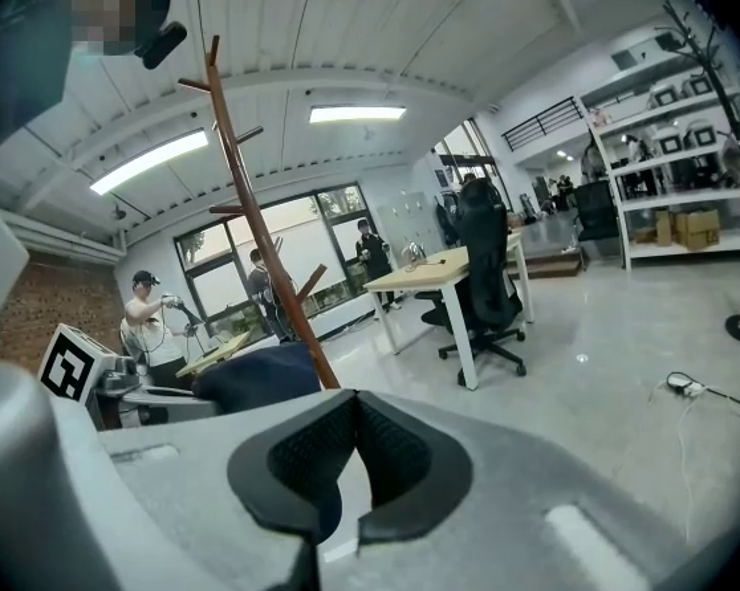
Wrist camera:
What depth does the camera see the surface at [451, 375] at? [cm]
131.6 cm

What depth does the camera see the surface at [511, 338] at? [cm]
138.6 cm

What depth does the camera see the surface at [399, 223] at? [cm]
329.4 cm

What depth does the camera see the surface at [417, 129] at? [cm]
286.8 cm

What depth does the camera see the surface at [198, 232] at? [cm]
257.0 cm

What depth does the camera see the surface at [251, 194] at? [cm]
33.1 cm

